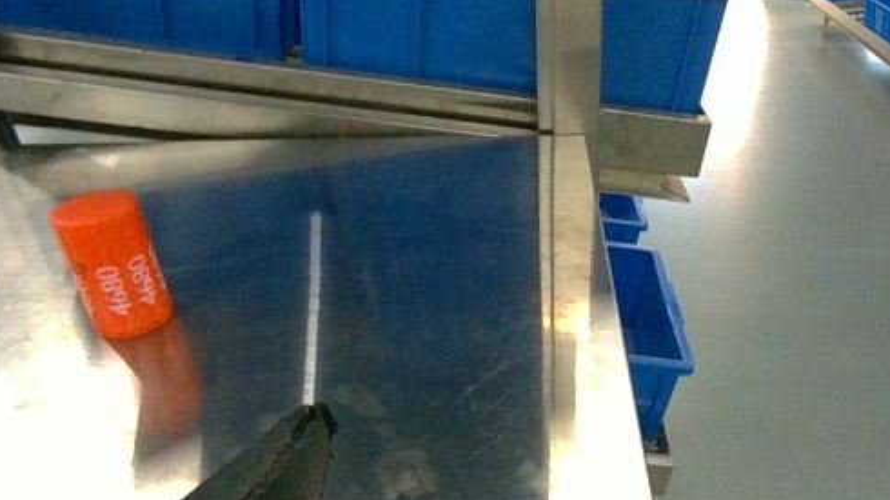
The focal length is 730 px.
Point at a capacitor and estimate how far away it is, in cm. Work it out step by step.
Location: (115, 266)
Edge pixels: (88, 193), (141, 336)
Size in the image = sqrt((141 - 88)^2 + (336 - 193)^2) = 153 px
Actual size ≈ 9.4 cm
Depth = focal length * actual size / size in the image = 730 * 9.4 / 153 = 44.8 cm
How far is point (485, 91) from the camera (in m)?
0.798
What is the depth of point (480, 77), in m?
0.817
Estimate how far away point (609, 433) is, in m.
0.393
